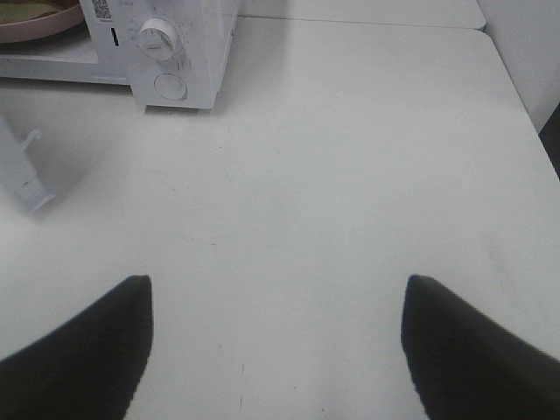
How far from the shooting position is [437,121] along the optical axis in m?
0.547

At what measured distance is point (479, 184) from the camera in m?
0.482

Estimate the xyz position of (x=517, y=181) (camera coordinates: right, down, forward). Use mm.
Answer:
(261, -13, 486)

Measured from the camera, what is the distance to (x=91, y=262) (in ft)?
1.323

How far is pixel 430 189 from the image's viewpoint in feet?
1.553

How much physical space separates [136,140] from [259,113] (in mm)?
149

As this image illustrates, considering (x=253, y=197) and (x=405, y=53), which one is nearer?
(x=253, y=197)

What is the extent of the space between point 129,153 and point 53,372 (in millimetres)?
447

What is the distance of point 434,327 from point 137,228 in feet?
1.216

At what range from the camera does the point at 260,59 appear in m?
0.618

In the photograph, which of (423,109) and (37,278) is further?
(423,109)

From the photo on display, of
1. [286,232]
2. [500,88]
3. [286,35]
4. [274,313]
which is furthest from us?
[286,35]

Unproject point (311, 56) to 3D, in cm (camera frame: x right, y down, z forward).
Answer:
(4.5, -19.6, 62.8)

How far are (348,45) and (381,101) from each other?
129 millimetres

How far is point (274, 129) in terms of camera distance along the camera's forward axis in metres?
0.526

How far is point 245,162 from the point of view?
1.606 ft

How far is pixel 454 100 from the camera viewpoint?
57.6 centimetres
